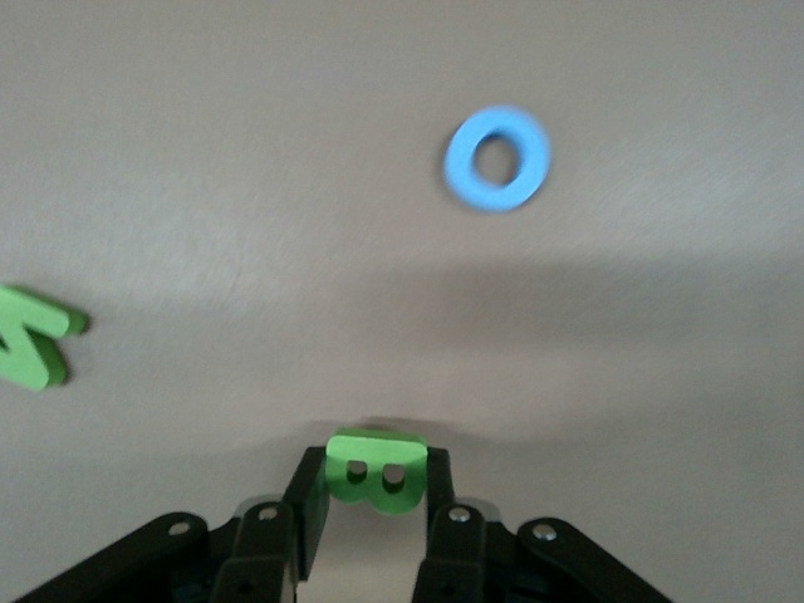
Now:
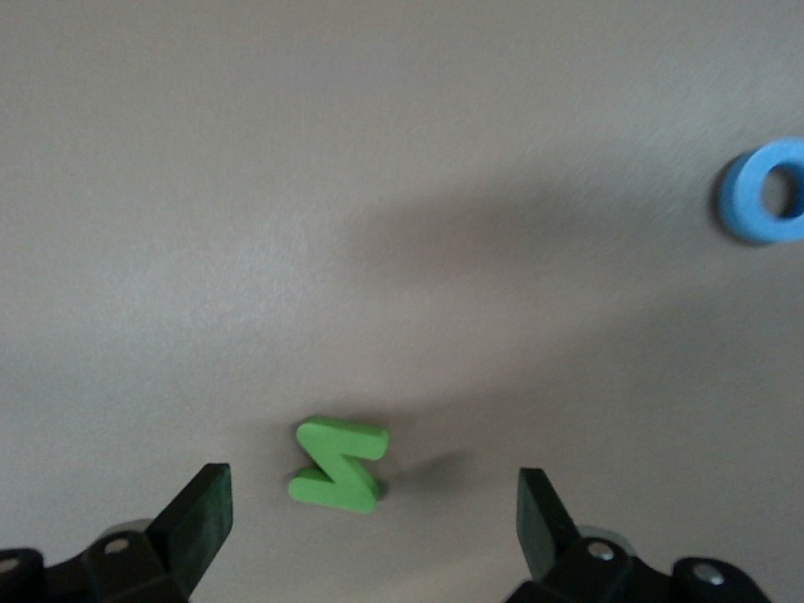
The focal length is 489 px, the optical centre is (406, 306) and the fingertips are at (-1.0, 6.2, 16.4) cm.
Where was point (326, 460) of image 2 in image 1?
[7, 327]
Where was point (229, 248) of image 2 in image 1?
out of view
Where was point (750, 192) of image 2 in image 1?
[464, 161]
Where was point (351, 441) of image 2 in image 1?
[37, 315]
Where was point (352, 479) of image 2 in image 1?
[30, 352]
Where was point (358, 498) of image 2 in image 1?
[33, 373]
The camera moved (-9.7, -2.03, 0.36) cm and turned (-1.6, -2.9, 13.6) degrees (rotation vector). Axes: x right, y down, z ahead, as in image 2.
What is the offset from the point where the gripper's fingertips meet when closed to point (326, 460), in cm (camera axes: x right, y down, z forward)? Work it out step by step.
Match in image 1: (7, 327)
Lens distortion: small
With the camera's turn undone = (7, 327) rotated by (1.6, 2.9, -13.6) degrees = (61, 399)
Disparity in x = 61 − 326 = -265 px
Pixels from centre = 61 − 406 = -345 px
Depth = (focal length × move right − pixels from centre × move ahead) ÷ disparity = (489 × (-9.7) − (-345) × 0.36) ÷ (-265) = (-4743.3 − (-124.2)) ÷ (-265) = -4619.1 ÷ (-265) = 17.4 cm
Right of the camera = (x − centre x) × depth ÷ focal length = (326 − 406) × 17.4 ÷ 489 = -2.8 cm
Down from the camera = (y − centre y) × depth ÷ focal length = (460 − 306) × 17.4 ÷ 489 = 5.5 cm
From the fingertips = (right, down, depth) − fingertips = (-2.8, 5.5, 17.4) − (-1.0, 6.2, 16.4) = (-1.8, -0.7, 1.0) cm
Is that point where the fingertips would close? maybe
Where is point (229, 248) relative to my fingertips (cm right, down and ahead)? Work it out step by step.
Match in image 1: out of view, so can't triangulate
Estimated depth ≈ 17.3 cm
Right of the camera = (x − centre x) × depth ÷ focal length = (229 − 406) × 17.3 ÷ 489 = -6.3 cm
Down from the camera = (y − centre y) × depth ÷ focal length = (248 − 306) × 17.3 ÷ 489 = -2.1 cm
From the fingertips = (right, down, depth) − fingertips = (-6.3, -2.1, 17.3) − (-1.0, 6.2, 16.4) = (-5.3, -8.3, 0.9) cm
Is that point where the fingertips would close? no
